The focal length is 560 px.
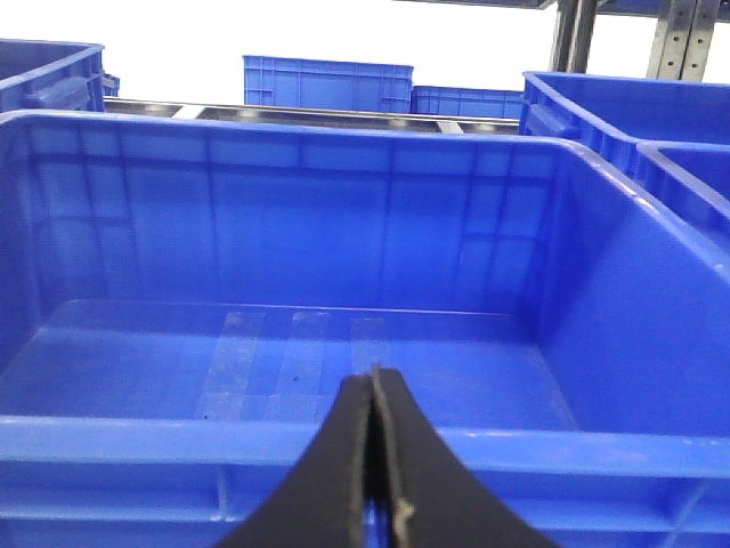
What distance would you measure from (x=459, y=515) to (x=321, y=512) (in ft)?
0.055

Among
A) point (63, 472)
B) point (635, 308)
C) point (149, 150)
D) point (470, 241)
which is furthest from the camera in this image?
point (470, 241)

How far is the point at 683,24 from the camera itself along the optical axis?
126.8 cm

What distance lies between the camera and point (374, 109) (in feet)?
4.116

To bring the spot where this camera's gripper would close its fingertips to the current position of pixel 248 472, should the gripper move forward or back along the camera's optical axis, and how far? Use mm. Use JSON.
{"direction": "forward", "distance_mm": 53}

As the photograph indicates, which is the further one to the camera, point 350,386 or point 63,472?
point 63,472

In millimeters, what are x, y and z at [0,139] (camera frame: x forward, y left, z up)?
(375, 245, 81)

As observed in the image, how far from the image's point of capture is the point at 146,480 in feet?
0.562

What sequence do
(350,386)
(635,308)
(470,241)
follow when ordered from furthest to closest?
(470,241) > (635,308) > (350,386)

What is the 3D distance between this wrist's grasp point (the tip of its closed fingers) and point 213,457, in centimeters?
5.5

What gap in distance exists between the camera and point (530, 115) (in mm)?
630

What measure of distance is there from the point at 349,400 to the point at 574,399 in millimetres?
322

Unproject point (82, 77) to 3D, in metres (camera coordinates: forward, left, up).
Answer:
(0.612, 0.311, 0.201)

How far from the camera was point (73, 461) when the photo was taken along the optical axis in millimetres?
145

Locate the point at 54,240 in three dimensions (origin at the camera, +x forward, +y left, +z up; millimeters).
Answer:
(434, 242, 17)

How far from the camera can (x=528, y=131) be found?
2.116ft

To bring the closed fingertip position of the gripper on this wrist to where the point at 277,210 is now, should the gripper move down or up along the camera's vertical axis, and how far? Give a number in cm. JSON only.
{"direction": "up", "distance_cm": 7.2}

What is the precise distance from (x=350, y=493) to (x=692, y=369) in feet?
0.812

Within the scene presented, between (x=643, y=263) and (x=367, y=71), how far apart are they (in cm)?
102.0

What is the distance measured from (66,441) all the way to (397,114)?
92.6 centimetres

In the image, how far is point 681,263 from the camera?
0.915 feet

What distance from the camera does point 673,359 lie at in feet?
0.918

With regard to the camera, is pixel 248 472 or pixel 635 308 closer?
pixel 248 472

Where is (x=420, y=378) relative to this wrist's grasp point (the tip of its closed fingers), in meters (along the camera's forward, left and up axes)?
(0.290, -0.036, -0.053)

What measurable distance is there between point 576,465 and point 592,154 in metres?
0.289

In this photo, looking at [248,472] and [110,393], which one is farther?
[110,393]

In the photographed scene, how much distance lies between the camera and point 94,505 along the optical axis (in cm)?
17.3
